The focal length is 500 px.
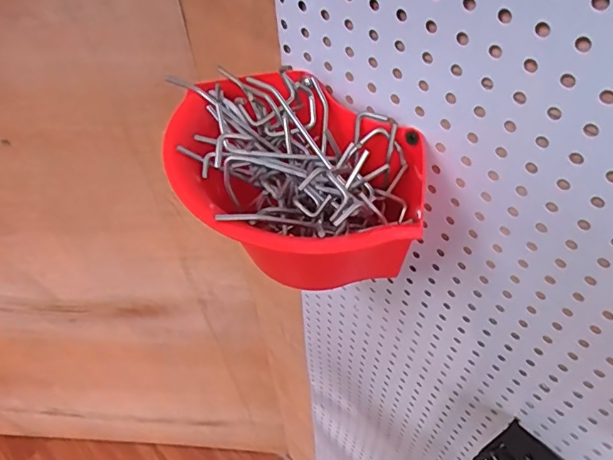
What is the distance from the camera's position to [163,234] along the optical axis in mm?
591

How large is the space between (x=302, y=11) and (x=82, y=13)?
0.203 m

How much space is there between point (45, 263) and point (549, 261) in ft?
2.011

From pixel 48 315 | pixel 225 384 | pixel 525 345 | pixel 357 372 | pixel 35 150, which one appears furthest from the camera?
pixel 225 384

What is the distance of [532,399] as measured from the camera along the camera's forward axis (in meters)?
0.345

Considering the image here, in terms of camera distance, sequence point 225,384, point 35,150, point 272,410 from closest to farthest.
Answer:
1. point 35,150
2. point 225,384
3. point 272,410

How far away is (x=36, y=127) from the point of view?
0.476 m

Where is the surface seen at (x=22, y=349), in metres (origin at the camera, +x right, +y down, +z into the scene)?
(-0.499, 0.211, 0.886)

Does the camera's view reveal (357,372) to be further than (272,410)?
No

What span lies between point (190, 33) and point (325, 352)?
380 mm

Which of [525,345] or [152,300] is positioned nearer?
[525,345]

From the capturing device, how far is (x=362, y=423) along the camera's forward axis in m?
0.675

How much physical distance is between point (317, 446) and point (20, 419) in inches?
29.92

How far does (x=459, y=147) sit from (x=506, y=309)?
115mm

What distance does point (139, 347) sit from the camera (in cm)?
83.2

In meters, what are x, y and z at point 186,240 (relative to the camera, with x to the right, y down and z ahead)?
(-0.141, 0.012, 0.591)

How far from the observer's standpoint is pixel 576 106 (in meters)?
0.198

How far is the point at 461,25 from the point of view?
0.697ft

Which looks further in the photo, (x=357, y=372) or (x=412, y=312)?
(x=357, y=372)

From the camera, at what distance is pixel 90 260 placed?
0.639m

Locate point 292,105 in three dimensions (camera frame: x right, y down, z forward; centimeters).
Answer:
(-0.8, -7.4, 29.3)

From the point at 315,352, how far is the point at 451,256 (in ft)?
1.132

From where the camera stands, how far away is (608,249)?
228mm
